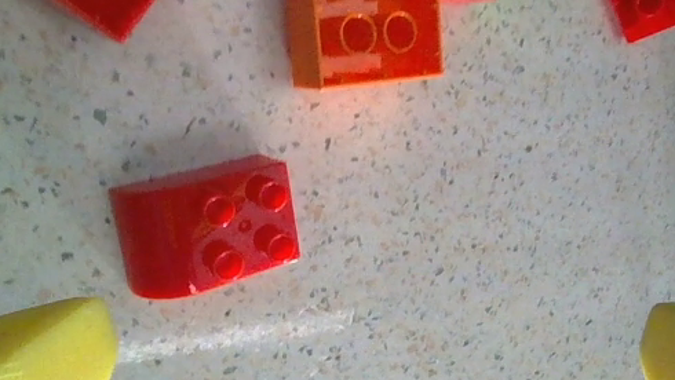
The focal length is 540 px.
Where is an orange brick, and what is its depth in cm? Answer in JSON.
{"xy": [365, 33], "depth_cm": 16.9}
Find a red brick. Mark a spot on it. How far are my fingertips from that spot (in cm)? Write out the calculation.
Where the fingertips would meet: at (376, 328), depth ≈ 9.3 cm
Red brick: at (205, 227), depth ≈ 14.8 cm
Forward = object depth − fingertip depth = 14.8 − 9.3 = 5.5 cm
Right of the fingertips ≈ -4.6 cm
Down from the fingertips ≈ -0.8 cm
Total distance = √(forward² + right² + down²) = √(5.5² + (-4.6)² + (-0.8)²) = 7.2 cm
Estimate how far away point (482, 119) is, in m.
0.23
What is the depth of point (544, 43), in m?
0.24
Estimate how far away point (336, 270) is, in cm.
19.6
